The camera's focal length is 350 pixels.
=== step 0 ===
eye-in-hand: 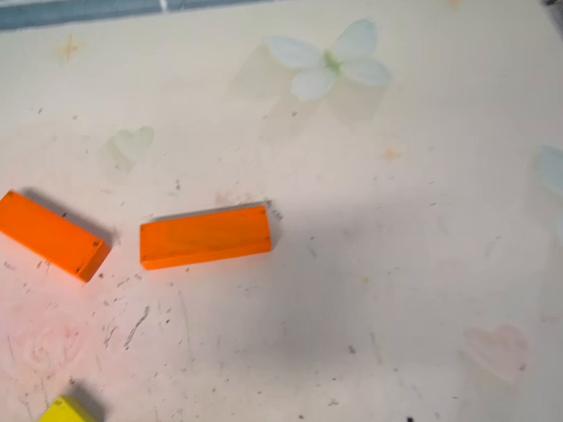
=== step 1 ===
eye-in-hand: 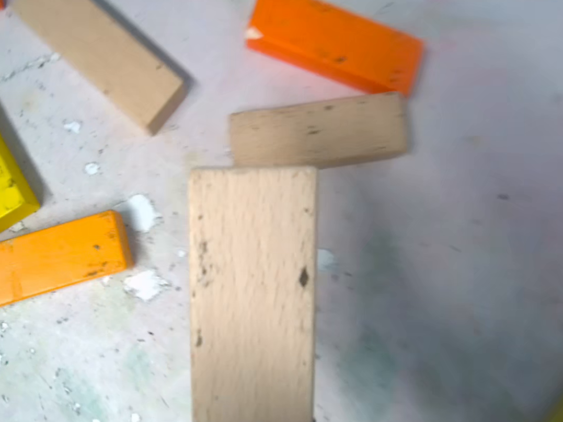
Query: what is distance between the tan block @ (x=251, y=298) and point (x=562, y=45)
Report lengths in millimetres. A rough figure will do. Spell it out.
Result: two hundred forty-seven millimetres
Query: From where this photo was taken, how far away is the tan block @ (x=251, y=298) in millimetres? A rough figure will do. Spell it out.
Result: seventy-six millimetres
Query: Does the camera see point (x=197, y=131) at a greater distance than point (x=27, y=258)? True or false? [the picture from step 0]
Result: true
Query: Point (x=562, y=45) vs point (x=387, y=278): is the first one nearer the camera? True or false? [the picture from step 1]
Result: false
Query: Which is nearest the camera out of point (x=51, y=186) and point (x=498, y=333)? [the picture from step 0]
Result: point (x=498, y=333)
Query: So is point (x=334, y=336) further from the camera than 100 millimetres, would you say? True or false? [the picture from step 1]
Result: true
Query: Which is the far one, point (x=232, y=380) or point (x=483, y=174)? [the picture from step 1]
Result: point (x=483, y=174)
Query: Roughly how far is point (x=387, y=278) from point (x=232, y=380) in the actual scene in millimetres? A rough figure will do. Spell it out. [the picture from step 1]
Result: one hundred thirty-six millimetres
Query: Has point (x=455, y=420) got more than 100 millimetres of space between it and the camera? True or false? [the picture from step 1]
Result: true
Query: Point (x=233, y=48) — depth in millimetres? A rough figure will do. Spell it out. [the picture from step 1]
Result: two hundred millimetres
